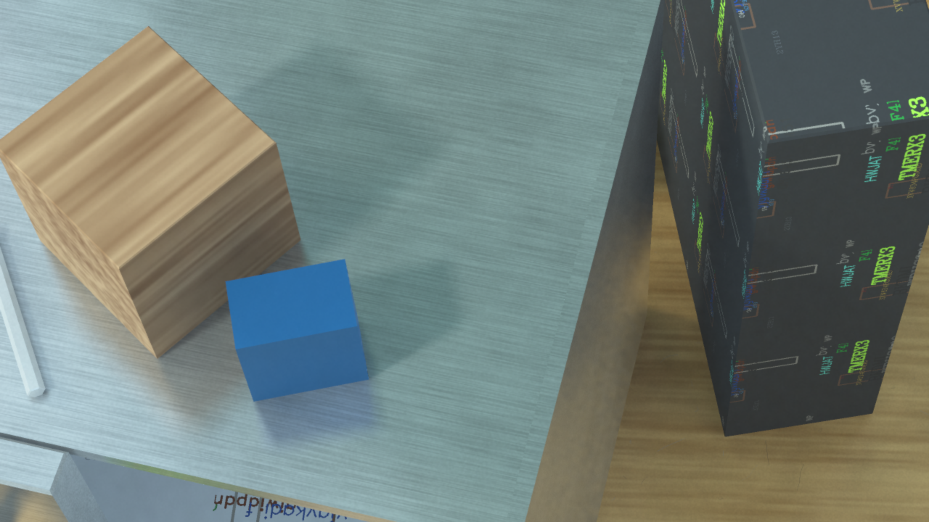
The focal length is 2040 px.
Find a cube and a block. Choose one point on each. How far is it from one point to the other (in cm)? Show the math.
Cube: at (152, 189), depth ≈ 57.0 cm
Block: at (297, 330), depth ≈ 57.2 cm
Difference in the image plane ≈ 5.7 cm
Depth difference = 57.2 - 57.0 = 0.2 cm
Distance = √(difference in the image plane² + depth difference²) = √(5.7² + 0.2²) = 5.7 cm
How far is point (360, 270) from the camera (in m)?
0.62
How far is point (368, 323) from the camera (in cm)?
61.1
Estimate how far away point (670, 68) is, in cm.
83.6
